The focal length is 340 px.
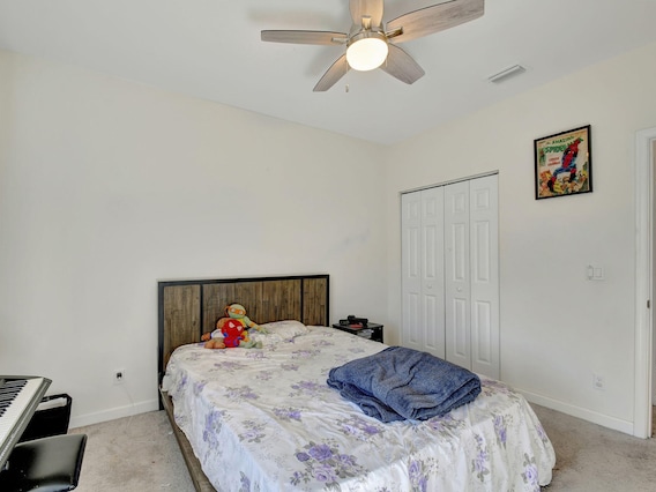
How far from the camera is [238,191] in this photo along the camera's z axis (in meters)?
3.29

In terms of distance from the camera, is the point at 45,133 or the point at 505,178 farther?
the point at 505,178

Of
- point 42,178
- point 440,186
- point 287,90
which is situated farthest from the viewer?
point 440,186

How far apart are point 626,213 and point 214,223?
10.7 ft

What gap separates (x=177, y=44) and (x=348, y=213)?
245cm

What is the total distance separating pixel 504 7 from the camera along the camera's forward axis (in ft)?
6.65

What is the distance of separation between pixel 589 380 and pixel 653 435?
1.48 ft

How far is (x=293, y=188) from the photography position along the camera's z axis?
12.1 feet

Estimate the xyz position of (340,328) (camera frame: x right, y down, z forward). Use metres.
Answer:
(0.12, 0.90, 3.78)

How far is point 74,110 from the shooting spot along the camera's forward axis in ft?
8.26

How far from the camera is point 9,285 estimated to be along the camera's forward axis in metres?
2.26

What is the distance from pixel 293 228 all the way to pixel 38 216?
2150mm

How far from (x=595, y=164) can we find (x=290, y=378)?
9.10 feet

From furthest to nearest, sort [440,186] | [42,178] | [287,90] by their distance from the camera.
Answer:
[440,186]
[287,90]
[42,178]

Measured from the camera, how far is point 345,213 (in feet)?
13.5

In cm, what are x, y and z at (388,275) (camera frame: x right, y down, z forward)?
(78, 38, 450)

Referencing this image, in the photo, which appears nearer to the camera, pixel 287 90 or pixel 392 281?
pixel 287 90

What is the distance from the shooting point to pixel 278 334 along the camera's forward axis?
9.89 feet

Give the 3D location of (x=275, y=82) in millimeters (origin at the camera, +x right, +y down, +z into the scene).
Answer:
(-438, -1347, 2814)

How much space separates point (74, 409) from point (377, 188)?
12.3ft

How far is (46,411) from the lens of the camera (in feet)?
6.97

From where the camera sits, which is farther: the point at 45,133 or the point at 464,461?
the point at 45,133

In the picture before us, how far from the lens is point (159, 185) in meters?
2.85
